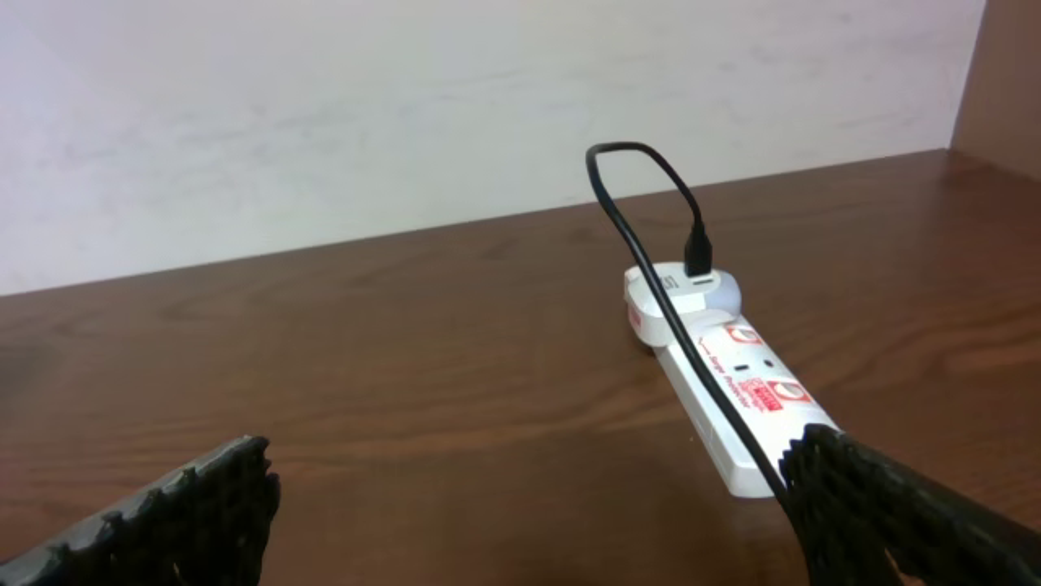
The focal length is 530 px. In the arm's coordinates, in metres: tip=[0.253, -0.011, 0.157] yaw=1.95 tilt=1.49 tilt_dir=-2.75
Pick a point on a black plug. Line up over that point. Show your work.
Black plug: pixel (700, 259)
Going straight down, the gripper lands: below the image
Error right in the image ≈ 0.106 m
Error up in the image ≈ 0.242 m
Image right, in the arm's axes = (cos(yaw), sin(yaw)) = (cos(1.95), sin(1.95)) = (-0.370, 0.929)
Image up, in the arm's axes = (-sin(yaw), cos(yaw)) = (-0.929, -0.370)
Move = error right × image right + error up × image up = 0.106 × (-0.370, 0.929) + 0.242 × (-0.929, -0.370) = (-0.264, 0.009) m
New position = tip + move = (0.253, -0.011) + (-0.264, 0.009) = (-0.011, -0.002) m
Length of the move = √((-0.264)² + 0.009²) = 0.264 m
Lined up before moving (within 0.02 m)? 0.264 ≥ 0.02, so no
